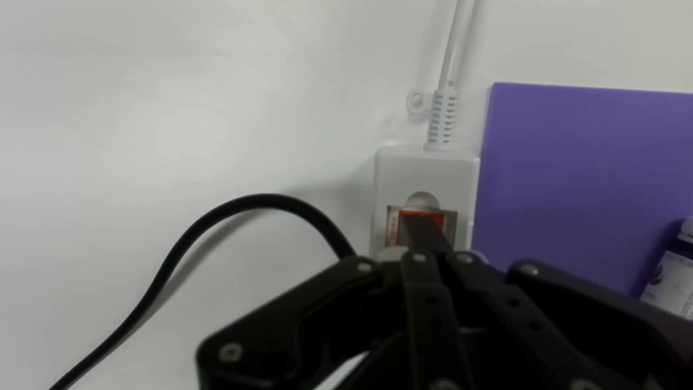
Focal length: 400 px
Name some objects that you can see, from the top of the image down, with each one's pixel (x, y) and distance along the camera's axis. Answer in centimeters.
1. purple board: [594, 184]; 22.3 cm
2. white power strip: [442, 186]; 17.9 cm

